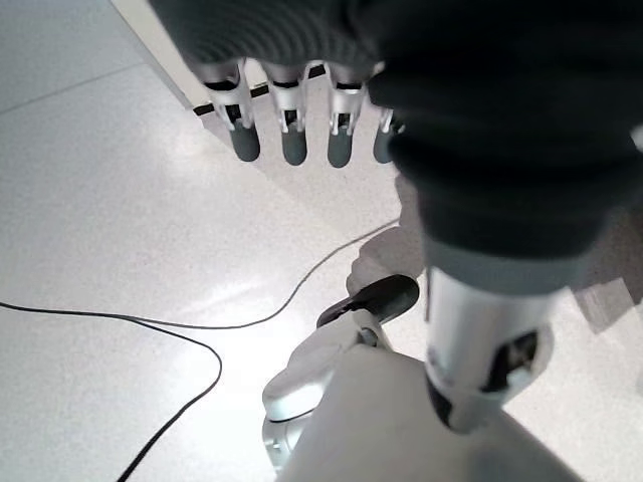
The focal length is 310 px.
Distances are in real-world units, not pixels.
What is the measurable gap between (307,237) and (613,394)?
56.2 centimetres

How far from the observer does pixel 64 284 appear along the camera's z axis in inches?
24.62

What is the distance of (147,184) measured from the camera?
2.113ft

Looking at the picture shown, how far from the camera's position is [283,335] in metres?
0.57

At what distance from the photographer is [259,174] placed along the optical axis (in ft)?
2.05

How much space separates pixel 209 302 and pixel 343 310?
25.9 centimetres

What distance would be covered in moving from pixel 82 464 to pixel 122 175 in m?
0.56

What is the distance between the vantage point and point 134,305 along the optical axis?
1.984ft

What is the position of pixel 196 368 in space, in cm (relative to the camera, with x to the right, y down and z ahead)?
(-22.4, 18.9, 57.4)

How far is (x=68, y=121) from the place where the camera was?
685mm

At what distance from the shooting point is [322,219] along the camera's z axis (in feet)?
1.97

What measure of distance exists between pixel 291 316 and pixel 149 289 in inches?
11.30

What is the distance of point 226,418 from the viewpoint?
549 millimetres

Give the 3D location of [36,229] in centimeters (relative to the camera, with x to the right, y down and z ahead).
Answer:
(-58.6, -7.7, 65.1)

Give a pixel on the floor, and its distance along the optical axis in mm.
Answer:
(89, 201), 650 mm
